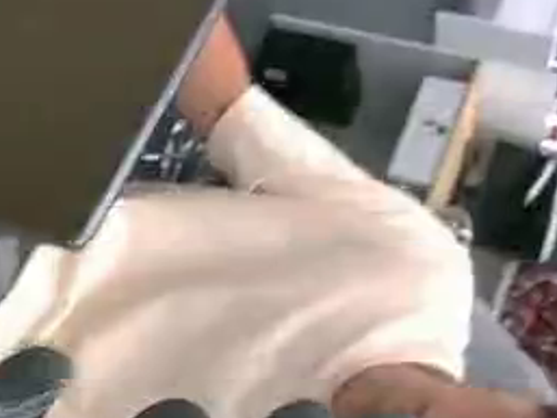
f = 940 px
Q: What is the depth value of the point at [135, 217]? Tell me briefly.
A: Approximately 0.938 m.
Q: What's the z-distance of the point at [282, 191] from the camera? Answer in a sentence.
A: I'd estimate 0.976 m.
Q: Kindly provide the distance between the point at [57, 7] and the point at [135, 217]. Tell me briefly.
A: ~0.578 m
Q: Is the point at [57, 7] more than 0.2 m from where the picture was taken? True or false?
A: True
